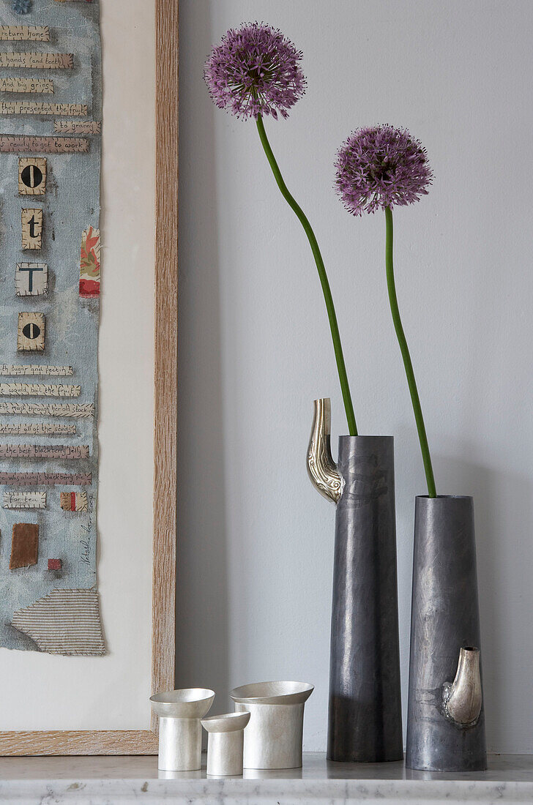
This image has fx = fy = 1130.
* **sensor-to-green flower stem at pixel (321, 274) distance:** 96.6 cm
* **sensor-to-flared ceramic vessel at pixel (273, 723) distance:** 91.1 cm
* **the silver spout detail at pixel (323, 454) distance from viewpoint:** 97.5 cm
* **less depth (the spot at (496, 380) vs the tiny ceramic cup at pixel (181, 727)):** the tiny ceramic cup at pixel (181, 727)
